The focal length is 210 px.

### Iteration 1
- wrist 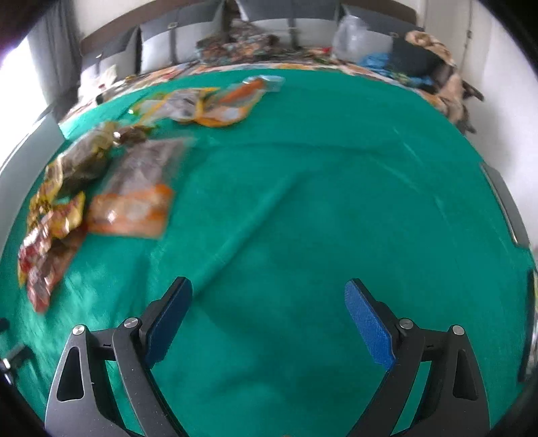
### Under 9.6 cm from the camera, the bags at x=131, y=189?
No.


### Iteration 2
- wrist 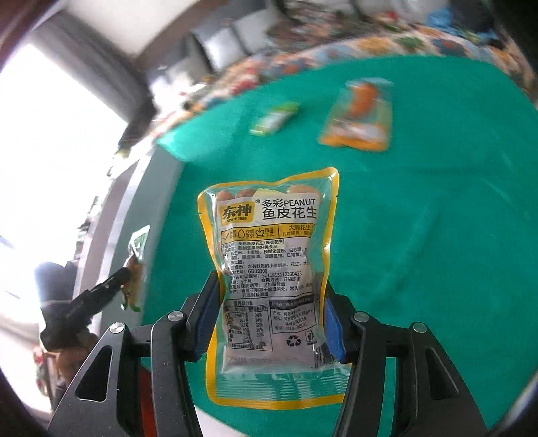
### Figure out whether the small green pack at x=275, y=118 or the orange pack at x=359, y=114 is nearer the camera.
The orange pack.

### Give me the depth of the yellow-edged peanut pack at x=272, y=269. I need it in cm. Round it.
11 cm.

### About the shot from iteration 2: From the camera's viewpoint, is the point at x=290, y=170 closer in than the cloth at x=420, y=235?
No.

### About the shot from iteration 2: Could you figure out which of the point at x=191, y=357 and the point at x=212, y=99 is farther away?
The point at x=212, y=99.

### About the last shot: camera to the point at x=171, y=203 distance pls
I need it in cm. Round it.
46 cm.

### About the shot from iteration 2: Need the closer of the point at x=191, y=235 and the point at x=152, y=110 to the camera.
The point at x=191, y=235.

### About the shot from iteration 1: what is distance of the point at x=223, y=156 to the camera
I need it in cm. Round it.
20 cm.

